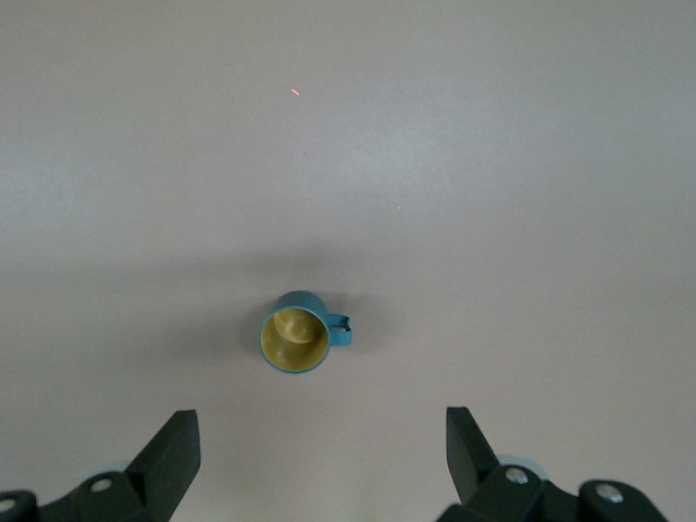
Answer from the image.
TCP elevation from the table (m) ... 0.403
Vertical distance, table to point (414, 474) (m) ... 0.000
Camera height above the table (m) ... 0.556
